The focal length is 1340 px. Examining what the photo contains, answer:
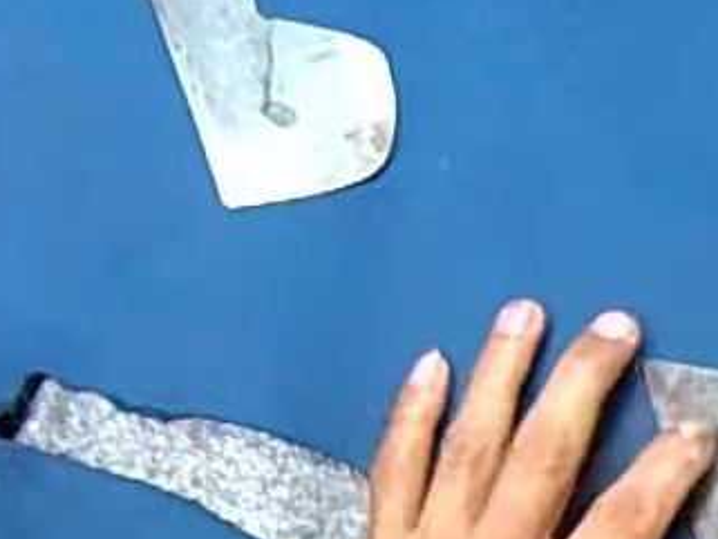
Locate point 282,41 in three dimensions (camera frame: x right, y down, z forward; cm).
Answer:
(-2.4, -7.3, 43.5)

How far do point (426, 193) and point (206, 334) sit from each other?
8.4cm

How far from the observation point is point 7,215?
459mm

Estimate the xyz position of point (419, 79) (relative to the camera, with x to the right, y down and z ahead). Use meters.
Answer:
(0.019, -0.060, 0.426)

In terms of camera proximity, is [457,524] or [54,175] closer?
[457,524]

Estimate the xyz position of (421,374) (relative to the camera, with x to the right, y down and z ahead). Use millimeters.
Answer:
(19, 32, 407)

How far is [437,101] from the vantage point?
1.392 ft

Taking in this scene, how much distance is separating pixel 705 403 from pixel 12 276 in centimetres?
23.0

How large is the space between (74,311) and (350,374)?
9.6 cm

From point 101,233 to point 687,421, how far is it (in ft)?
0.650

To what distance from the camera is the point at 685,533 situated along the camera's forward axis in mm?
390

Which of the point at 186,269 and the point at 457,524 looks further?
the point at 186,269

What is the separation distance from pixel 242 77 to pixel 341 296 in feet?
0.255

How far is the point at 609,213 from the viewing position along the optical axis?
411 mm

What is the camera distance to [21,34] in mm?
463

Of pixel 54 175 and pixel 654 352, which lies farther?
pixel 54 175

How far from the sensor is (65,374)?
444mm

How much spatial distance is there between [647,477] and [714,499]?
2.9cm

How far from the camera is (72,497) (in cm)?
44.0

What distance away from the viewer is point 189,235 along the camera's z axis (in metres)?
0.436

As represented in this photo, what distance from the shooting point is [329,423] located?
1.375ft
